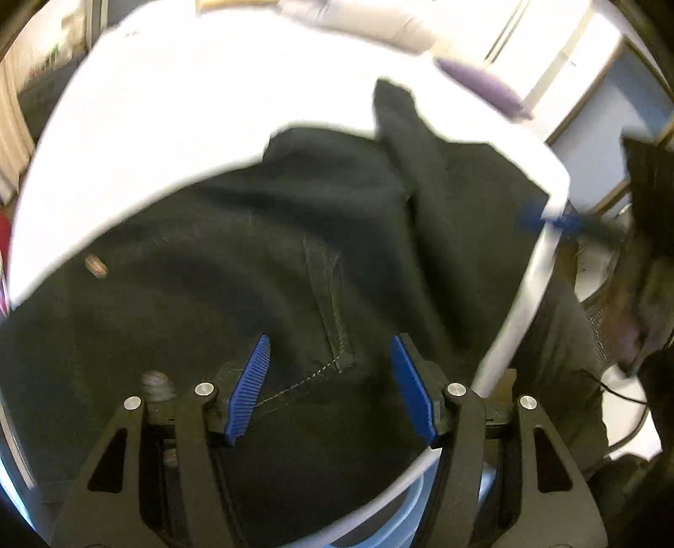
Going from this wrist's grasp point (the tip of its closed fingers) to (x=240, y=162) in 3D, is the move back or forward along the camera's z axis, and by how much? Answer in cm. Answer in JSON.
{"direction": "forward", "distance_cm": 12.6}

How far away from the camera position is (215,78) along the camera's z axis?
343 millimetres

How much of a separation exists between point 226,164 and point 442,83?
810 millimetres

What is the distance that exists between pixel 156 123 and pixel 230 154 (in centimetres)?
15.3

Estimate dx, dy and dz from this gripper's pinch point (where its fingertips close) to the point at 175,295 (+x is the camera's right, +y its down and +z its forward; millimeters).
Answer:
(-106, -20, 29)

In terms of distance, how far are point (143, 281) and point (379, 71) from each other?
0.690m

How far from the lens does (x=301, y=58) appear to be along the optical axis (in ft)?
1.492

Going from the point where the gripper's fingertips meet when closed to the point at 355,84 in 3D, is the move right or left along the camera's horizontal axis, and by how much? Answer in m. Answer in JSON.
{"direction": "right", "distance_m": 0.054}

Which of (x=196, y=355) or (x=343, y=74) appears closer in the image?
(x=196, y=355)

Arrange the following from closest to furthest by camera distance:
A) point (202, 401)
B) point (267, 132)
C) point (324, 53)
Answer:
point (202, 401)
point (267, 132)
point (324, 53)

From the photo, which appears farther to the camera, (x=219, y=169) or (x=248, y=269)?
(x=219, y=169)

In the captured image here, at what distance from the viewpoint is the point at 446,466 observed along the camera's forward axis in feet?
0.153

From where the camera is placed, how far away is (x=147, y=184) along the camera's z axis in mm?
217

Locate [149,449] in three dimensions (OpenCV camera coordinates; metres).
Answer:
(-0.053, 0.051, 0.050)

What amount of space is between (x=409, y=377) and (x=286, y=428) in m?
0.087

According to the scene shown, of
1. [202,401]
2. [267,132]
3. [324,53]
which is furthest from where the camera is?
[324,53]

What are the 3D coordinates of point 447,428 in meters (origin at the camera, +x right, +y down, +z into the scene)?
(0.035, 0.046, 0.064)

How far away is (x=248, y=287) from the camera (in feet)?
0.549

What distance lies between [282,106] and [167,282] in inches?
12.01

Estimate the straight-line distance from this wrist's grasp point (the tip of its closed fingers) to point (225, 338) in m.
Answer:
0.069

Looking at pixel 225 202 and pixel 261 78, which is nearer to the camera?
pixel 225 202

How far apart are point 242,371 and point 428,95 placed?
27.96 inches

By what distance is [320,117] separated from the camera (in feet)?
1.088

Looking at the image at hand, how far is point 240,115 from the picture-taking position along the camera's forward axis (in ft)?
0.977

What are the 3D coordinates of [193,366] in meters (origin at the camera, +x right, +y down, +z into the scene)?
(-0.084, 0.057, 0.140)

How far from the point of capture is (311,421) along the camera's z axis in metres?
0.139

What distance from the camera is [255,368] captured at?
0.317 feet
